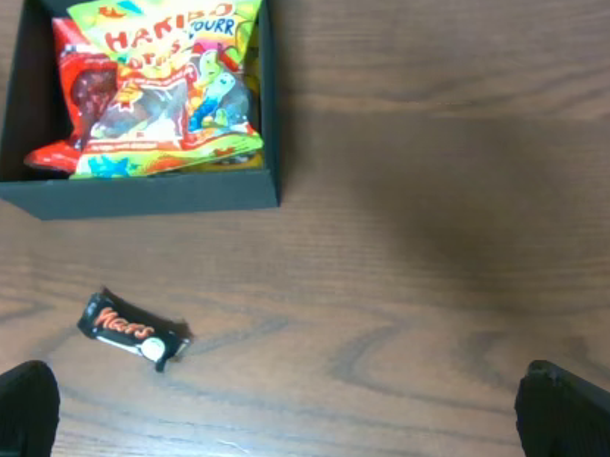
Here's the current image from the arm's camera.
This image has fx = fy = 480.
Question: What's the distance to the spot at pixel (216, 228) from the camera position? Answer in a sentence.
Answer: The camera sees the spot at pixel (216, 228) at a depth of 389 mm.

Question: Please tell me the depth of the spot at pixel (573, 254) as seen from the camera. Answer in a sentence.
Answer: From where the picture was taken, the spot at pixel (573, 254) is about 375 mm away.

Question: Camera-to-spot at pixel (256, 203) range? Answer in a sentence.
Answer: From the lens, the spot at pixel (256, 203) is about 382 mm away.

